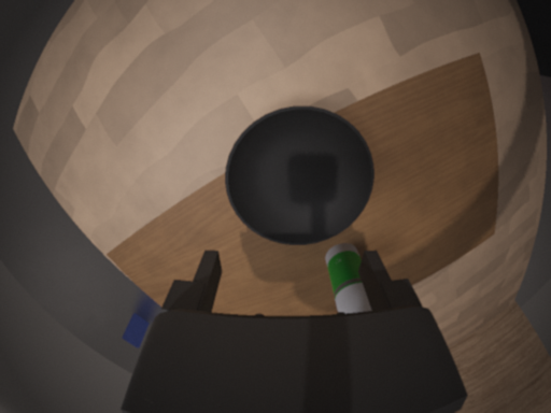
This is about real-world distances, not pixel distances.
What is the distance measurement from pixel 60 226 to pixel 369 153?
1978 mm

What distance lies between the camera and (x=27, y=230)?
1.211 m

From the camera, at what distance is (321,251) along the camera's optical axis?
10.91 inches

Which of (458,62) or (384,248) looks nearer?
(458,62)

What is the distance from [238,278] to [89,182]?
24.8 cm

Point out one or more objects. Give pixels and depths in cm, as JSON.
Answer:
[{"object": "bottle", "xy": [347, 279], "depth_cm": 22.1}, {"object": "bowl", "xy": [299, 175], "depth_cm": 22.5}]

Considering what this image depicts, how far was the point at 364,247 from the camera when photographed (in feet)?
0.903

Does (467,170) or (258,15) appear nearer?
(258,15)

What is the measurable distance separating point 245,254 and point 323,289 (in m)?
0.129

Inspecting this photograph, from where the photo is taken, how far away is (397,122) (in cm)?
19.8

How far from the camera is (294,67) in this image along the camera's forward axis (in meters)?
0.178

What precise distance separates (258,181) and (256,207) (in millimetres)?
27

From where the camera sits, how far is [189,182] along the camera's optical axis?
0.767 feet

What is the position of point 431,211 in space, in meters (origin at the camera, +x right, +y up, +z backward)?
(0.204, -0.006, -0.249)

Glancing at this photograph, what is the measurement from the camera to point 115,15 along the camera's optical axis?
5.35 inches

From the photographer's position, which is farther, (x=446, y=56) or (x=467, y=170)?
(x=467, y=170)

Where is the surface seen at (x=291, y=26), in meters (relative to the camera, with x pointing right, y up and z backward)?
(0.014, 0.162, -0.158)

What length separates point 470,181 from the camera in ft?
0.741
